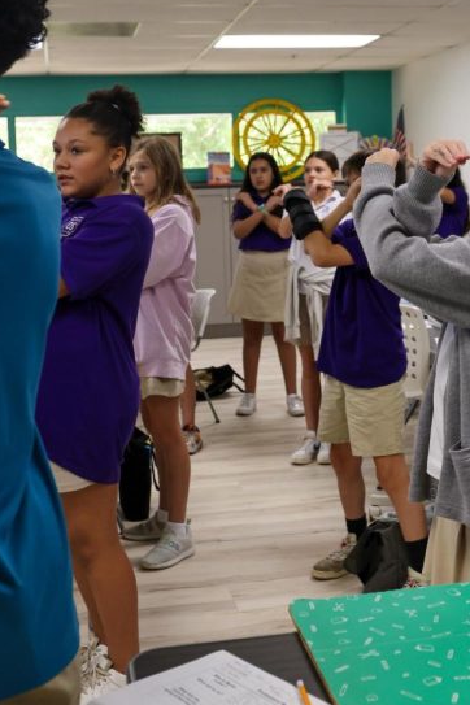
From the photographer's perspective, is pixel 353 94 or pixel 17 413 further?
pixel 353 94

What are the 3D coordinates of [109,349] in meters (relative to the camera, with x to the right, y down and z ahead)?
(-0.27, -0.01, 2.24)

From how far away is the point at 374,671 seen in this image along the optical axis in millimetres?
1112

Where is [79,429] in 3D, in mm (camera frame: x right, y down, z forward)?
(-325, 159, 2223)

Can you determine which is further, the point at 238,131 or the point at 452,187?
the point at 238,131

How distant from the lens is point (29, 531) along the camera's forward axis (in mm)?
1226

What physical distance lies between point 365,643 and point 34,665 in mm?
375

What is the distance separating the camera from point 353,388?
336cm

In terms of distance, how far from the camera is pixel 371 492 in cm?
442

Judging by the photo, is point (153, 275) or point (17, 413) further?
point (153, 275)

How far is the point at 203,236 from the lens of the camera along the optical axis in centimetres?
914

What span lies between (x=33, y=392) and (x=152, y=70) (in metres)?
10.3

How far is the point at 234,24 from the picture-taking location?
7.98 m

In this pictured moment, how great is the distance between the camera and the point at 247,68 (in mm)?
11005

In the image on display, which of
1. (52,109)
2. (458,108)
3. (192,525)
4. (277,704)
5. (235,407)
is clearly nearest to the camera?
(277,704)

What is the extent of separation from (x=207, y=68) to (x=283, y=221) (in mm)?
6021

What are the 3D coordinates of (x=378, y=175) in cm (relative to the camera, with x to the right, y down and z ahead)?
(28, -34, 197)

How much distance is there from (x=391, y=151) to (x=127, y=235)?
1.88 ft

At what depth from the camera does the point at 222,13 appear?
294 inches

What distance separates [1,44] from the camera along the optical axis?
1.23 m

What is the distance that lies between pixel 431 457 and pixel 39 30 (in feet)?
3.44

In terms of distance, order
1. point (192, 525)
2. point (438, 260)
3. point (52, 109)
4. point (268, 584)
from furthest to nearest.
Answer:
point (52, 109) → point (192, 525) → point (268, 584) → point (438, 260)

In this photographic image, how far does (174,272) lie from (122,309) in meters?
1.57
